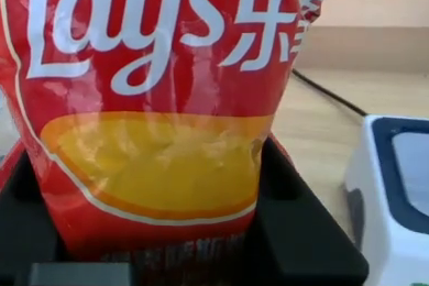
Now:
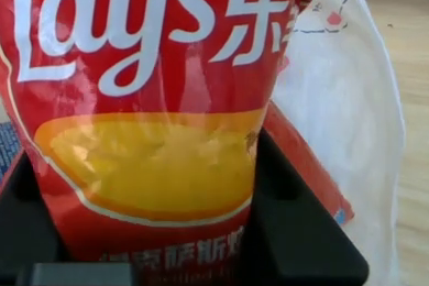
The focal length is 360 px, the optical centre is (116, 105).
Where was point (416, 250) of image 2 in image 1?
hidden
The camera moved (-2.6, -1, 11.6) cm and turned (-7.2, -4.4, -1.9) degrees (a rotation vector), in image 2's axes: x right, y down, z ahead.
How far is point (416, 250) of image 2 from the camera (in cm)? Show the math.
Same point in image 1: hidden, so can't triangulate
Depth by eye ≈ 16.4 cm
